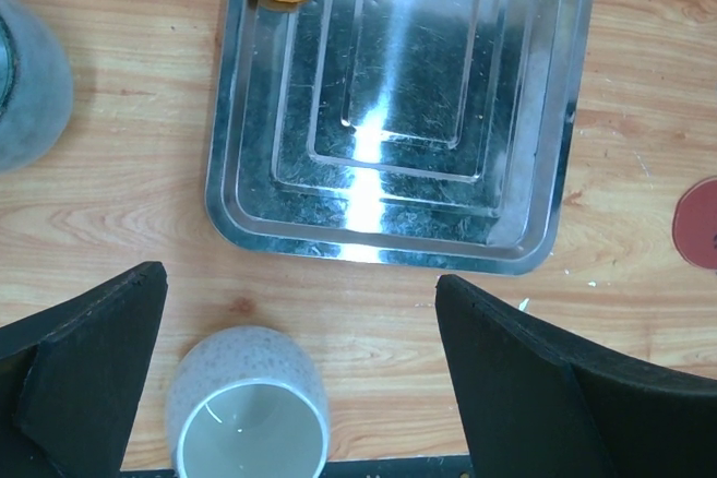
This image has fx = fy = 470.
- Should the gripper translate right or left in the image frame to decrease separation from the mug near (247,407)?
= left
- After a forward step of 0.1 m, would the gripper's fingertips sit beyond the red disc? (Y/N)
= N
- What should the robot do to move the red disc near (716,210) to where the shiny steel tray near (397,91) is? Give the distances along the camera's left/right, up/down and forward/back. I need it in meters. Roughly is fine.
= left 0.28, up 0.08 and back 0.06
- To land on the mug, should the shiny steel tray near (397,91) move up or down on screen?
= down
